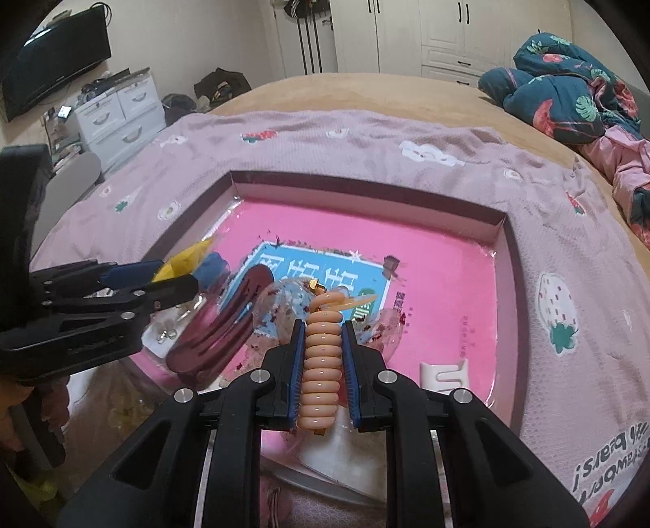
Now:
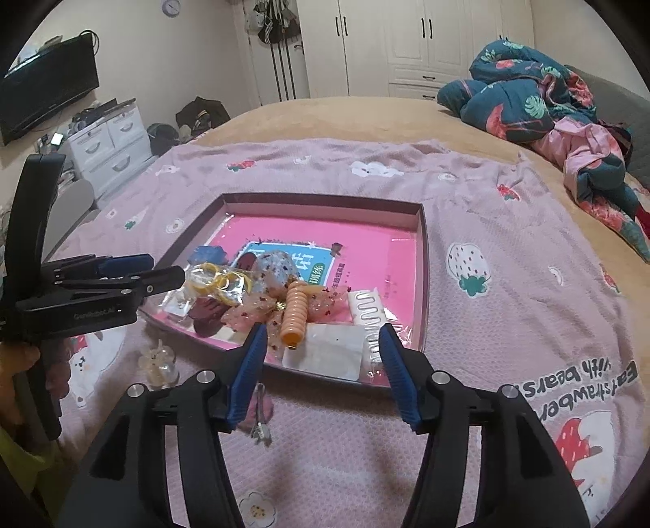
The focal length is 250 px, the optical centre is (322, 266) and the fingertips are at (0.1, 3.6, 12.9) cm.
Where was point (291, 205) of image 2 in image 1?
[323, 192]
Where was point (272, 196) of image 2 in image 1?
[297, 178]
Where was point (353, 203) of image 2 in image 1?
[409, 198]
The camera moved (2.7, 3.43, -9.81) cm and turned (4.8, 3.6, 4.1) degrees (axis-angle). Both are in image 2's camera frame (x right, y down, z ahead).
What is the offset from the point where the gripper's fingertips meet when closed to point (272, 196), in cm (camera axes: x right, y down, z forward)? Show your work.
Match in image 1: (297, 178)
Lens distortion: small
With the camera's turn undone = (297, 178) rotated by (-4.8, -3.6, -4.1) degrees = (276, 203)
Parallax in y = 203 − 196 = 7 px, too small to triangulate
Depth ≈ 34.7 cm
Right of the camera ≈ -7.3 cm
Down from the camera ≈ -10.2 cm
Offset = (right, down, depth) − fingertips = (-7.3, -10.2, 34.7) − (0.1, 3.6, 12.9) = (-7.4, -13.8, 21.8) cm
Would closing now pinch that exact spot? no
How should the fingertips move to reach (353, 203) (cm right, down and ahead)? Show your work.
Match in image 1: (409, 198)
Lens distortion: too large to triangulate
Depth ≈ 32.0 cm
Right of the camera ≈ 4.0 cm
Down from the camera ≈ -8.3 cm
Offset = (right, down, depth) − fingertips = (4.0, -8.3, 32.0) − (0.1, 3.6, 12.9) = (3.9, -11.9, 19.1) cm
Would closing now pinch that exact spot? no
